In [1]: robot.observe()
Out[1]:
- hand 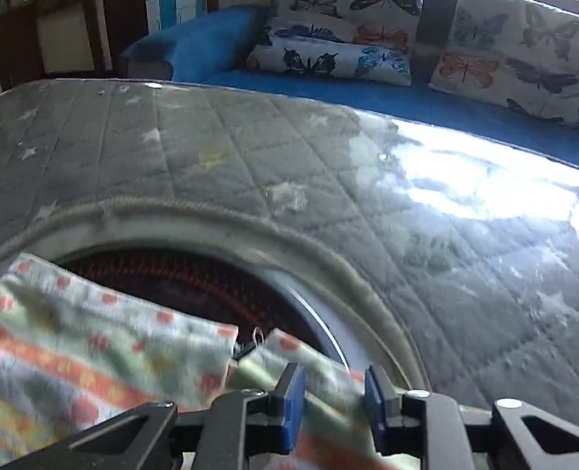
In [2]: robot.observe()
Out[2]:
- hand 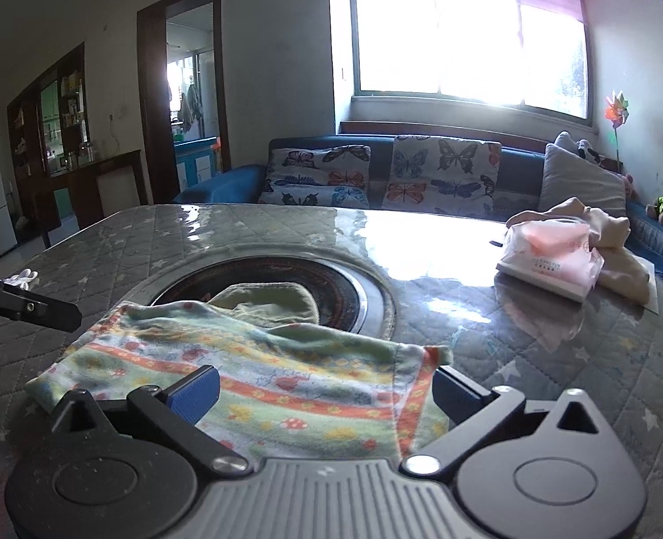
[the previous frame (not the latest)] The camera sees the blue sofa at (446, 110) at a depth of 1214 millimetres.
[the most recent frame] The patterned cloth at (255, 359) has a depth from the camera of 223 millimetres.
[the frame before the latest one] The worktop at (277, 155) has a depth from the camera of 315 millimetres.
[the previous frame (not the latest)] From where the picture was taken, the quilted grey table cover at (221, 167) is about 306 millimetres away.
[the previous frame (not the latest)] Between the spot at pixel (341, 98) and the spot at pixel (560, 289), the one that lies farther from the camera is the spot at pixel (341, 98).
